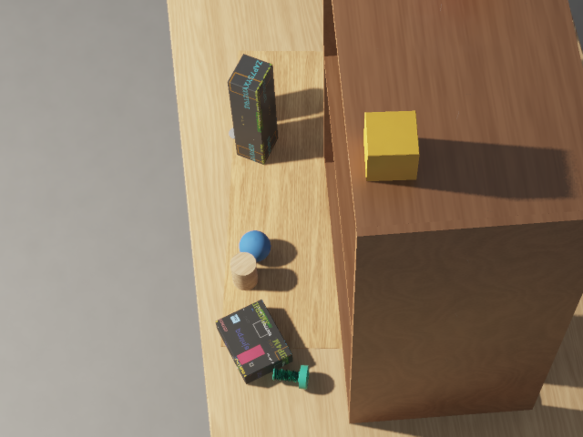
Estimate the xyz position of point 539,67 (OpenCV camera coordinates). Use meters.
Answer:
(0.239, -0.145, 1.195)

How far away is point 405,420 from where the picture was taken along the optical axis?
157.8cm

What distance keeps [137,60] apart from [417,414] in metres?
1.404

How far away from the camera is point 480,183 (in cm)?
113.7

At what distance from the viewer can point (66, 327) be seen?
2.441 m

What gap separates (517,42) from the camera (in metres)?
1.209

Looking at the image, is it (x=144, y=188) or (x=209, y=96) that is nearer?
(x=209, y=96)

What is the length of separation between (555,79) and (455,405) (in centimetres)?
51.2

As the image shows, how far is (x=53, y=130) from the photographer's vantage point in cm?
265.5

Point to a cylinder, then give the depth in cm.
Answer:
(244, 270), 162.8 cm

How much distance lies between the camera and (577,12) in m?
2.763

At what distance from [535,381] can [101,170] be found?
1.349 meters

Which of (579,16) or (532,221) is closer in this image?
(532,221)

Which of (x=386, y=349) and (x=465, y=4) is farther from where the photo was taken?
(x=386, y=349)

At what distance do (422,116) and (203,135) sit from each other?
26.06 inches

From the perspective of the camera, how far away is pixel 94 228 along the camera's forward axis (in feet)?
8.337

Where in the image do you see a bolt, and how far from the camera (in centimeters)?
(293, 376), 158.8 centimeters

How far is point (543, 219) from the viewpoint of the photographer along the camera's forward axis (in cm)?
111.7

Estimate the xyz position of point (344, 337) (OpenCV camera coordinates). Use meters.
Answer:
(0.070, 0.155, 1.622)
